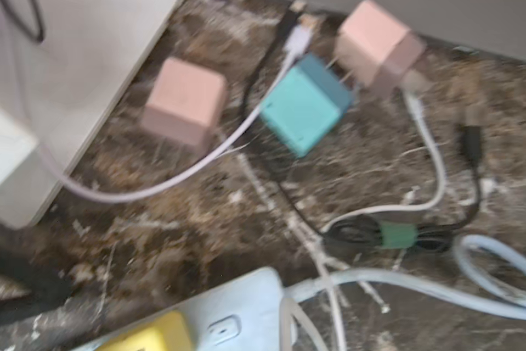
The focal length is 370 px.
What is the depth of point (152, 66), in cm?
25.5
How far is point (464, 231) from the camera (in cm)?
24.0
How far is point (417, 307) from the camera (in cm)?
23.5
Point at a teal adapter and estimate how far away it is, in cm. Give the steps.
Pixel: (307, 102)
Endpoints: (276, 134), (334, 75)
Span in pixels = sqrt((334 - 276)^2 + (134 - 75)^2) = 83 px
True span: about 4.9 cm
Distance = focal length * true span / span in pixels = 370 * 4.9 / 83 = 21.8 cm
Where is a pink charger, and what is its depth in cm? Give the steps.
Pixel: (187, 97)
Endpoints: (171, 139), (201, 67)
Span in pixels = sqrt((201 - 171)^2 + (139 - 67)^2) = 78 px
True span: about 4.6 cm
Distance = focal length * true span / span in pixels = 370 * 4.6 / 78 = 21.8 cm
